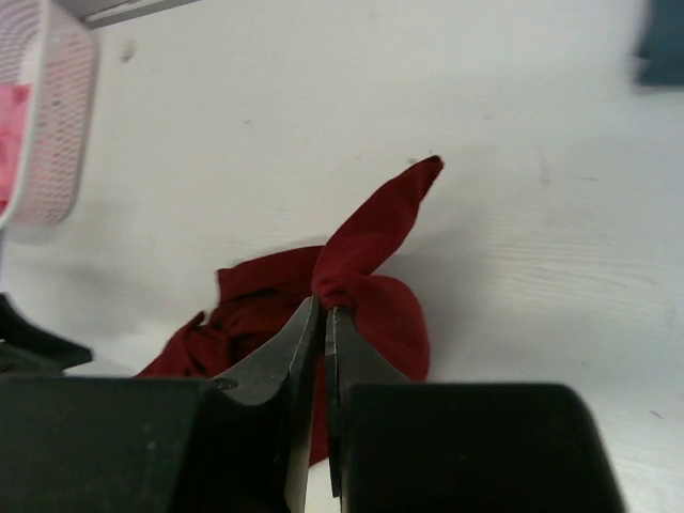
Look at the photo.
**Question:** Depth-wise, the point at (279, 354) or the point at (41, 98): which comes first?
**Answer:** point at (279, 354)

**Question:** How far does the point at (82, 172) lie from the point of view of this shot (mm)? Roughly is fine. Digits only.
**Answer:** 618

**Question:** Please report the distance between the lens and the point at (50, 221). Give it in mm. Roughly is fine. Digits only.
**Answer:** 612

